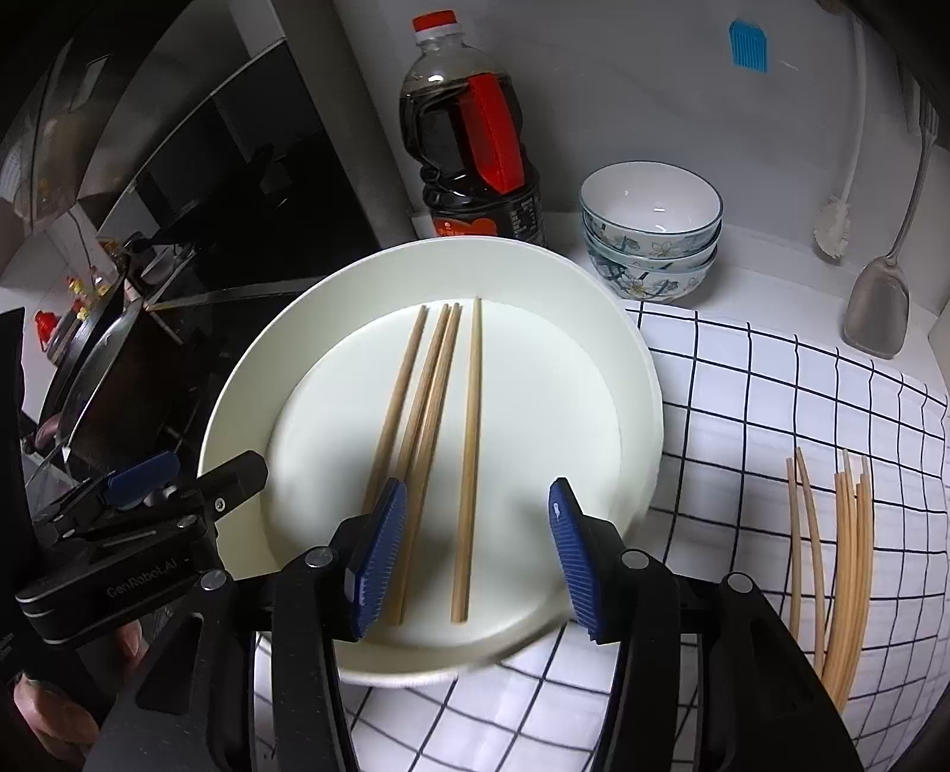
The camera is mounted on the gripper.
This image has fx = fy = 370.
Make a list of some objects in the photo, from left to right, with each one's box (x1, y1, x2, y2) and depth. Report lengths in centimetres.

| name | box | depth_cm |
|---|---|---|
| blue silicone brush | [330, 478, 407, 640] | 8.2 |
| wooden chopstick | [361, 305, 428, 513] | 23.1 |
| wooden chopstick | [386, 303, 461, 625] | 22.2 |
| wooden chopstick | [394, 304, 449, 482] | 25.1 |
| soy sauce bottle | [400, 10, 544, 245] | 19.8 |
| patterned ceramic bowl | [580, 161, 723, 258] | 24.6 |
| patterned ceramic bowl | [582, 212, 721, 271] | 21.6 |
| patterned ceramic bowl | [585, 231, 717, 303] | 24.1 |

